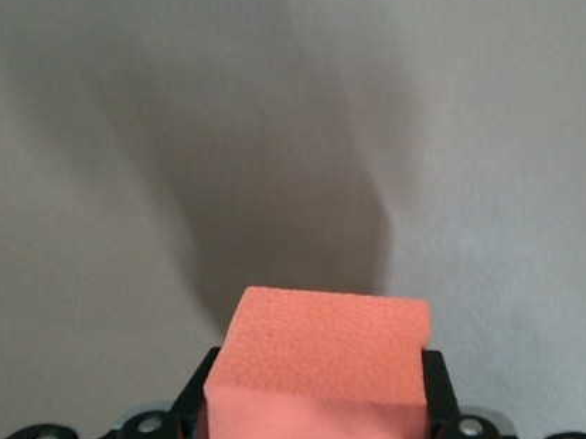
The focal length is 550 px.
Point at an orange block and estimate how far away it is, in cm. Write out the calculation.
Pixel: (316, 381)
Opposite edges: (209, 403), (425, 416)
Apparent span = √((425 − 209)² + (416 − 403)²) = 216 px
Real span ≈ 5.1 cm
Distance = focal length × real span / apparent span = 550 × 5.1 / 216 = 13.0 cm
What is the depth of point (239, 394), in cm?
13.0
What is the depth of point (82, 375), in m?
0.229
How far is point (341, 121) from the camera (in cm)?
20.2
